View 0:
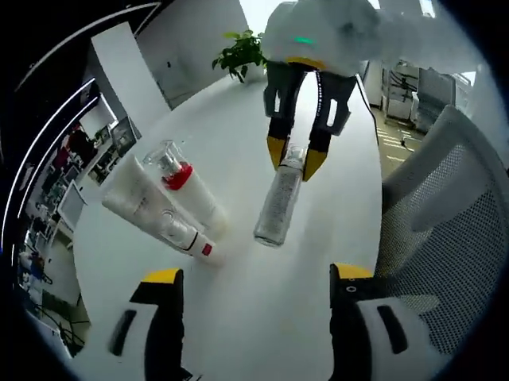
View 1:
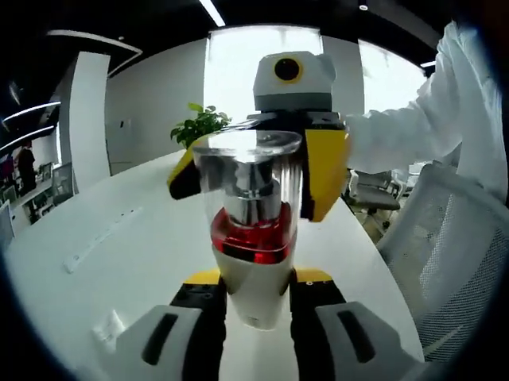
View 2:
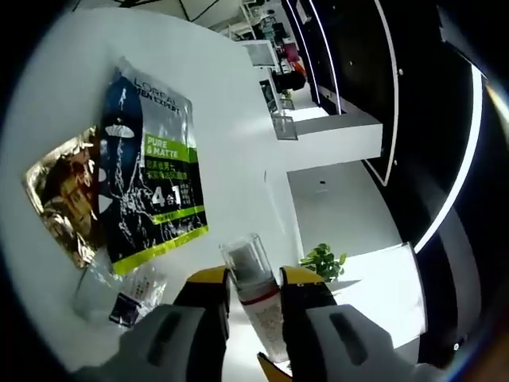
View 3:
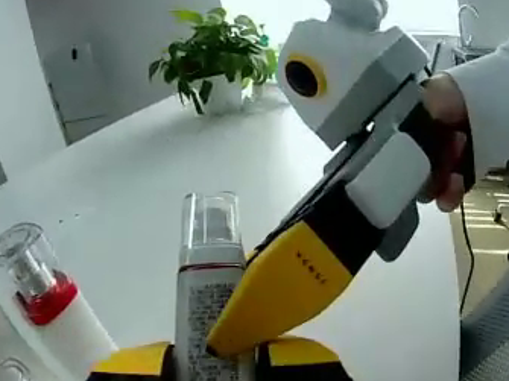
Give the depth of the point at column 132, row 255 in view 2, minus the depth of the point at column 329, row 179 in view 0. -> -19.0 centimeters
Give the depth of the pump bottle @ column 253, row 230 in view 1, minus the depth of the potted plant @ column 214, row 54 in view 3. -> -80.8 centimeters
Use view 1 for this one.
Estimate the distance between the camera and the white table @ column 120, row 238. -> 26.3 centimeters
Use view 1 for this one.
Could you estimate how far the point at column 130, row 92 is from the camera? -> 204.6 centimeters
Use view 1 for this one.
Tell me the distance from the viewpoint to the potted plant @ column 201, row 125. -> 83.4 centimeters
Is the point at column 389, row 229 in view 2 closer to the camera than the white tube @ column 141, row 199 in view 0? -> no
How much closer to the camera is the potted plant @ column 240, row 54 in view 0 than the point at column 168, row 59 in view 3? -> 24.0 centimeters
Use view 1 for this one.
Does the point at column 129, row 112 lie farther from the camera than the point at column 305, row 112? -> yes
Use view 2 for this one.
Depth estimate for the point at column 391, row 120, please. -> 208.8 centimeters
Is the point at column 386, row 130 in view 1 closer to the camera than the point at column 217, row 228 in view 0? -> yes
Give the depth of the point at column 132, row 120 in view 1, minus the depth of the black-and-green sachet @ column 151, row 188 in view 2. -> 212.1 centimeters
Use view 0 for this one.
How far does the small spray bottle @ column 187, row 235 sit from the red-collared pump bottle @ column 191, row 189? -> 5.8 centimeters
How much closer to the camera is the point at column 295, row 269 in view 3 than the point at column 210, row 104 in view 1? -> 210.5 centimeters
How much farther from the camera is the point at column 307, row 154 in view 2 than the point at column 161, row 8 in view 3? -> 57.1 centimeters
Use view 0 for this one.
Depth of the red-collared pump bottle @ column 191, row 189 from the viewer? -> 19.5 centimeters
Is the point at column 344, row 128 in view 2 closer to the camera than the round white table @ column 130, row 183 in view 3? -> no
